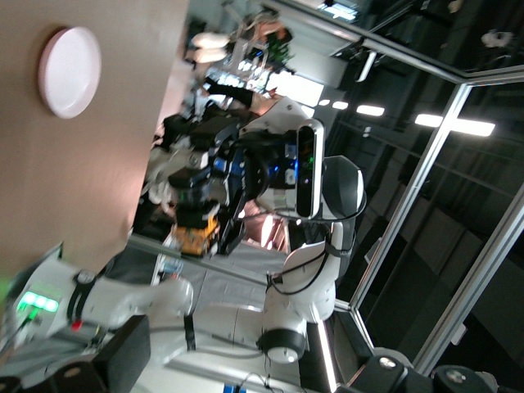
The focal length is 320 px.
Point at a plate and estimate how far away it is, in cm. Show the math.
Position in the image: (70, 67)
Edges: (70, 28), (70, 118)
Apparent span = 118 - 28 = 90 px
True span ≈ 18.0 cm
Depth = focal length * true span / apparent span = 320 * 18.0 / 90 = 64.0 cm
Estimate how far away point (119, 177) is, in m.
1.122
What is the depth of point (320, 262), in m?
0.676
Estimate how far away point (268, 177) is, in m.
0.344
